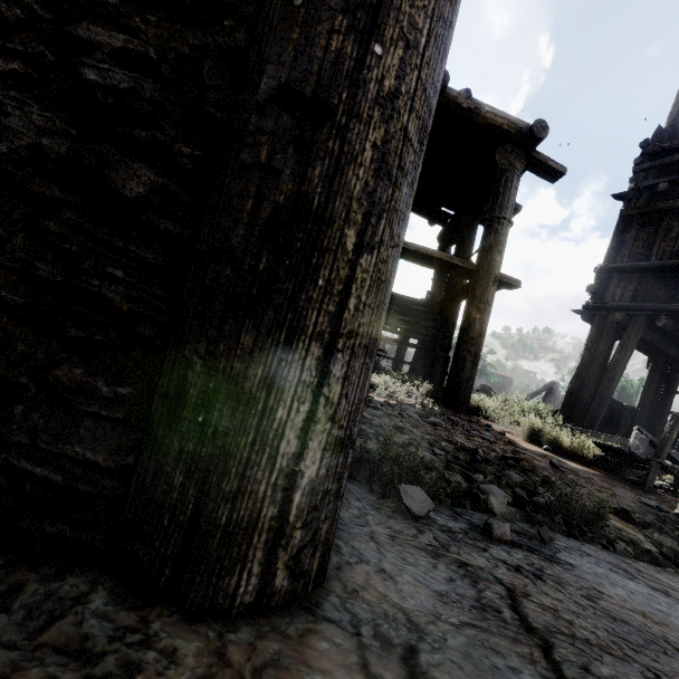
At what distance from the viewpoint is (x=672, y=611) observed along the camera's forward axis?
4.55 feet

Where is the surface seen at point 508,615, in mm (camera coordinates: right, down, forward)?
(482, 789, 999)

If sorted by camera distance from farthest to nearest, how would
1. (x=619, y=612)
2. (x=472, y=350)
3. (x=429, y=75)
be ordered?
(x=472, y=350) > (x=619, y=612) > (x=429, y=75)

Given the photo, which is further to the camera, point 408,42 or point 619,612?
point 619,612

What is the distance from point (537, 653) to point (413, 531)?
0.69 metres

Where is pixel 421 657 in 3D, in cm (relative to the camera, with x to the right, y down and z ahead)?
(17, 66, 73)

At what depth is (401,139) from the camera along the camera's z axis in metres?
0.87

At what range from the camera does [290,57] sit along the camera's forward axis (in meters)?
0.84

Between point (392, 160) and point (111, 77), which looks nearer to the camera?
point (392, 160)

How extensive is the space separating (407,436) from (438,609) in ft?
6.08

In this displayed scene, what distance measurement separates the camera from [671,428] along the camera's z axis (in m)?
3.22

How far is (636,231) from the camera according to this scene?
771 cm

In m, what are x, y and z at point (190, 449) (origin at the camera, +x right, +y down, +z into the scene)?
(-0.31, 0.23, 0.75)

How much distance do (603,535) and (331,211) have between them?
8.65 ft

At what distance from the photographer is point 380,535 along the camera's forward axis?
1.37 m

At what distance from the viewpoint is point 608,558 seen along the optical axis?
1.89m

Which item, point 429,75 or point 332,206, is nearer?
point 332,206

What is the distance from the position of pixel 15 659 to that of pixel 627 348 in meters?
9.14

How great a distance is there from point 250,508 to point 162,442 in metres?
0.24

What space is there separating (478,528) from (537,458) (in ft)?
5.96

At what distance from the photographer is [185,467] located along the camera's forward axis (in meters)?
0.75

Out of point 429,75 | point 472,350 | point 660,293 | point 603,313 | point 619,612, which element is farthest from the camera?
point 603,313

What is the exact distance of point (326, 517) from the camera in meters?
0.85
